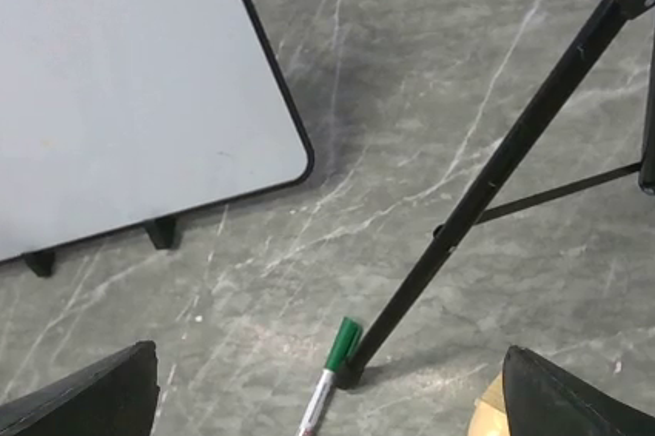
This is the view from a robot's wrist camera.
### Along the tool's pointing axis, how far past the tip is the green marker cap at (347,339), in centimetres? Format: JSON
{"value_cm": 17.7}

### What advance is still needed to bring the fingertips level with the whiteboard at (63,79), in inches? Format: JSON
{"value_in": 13.7}

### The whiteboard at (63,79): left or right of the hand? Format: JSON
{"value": "left"}

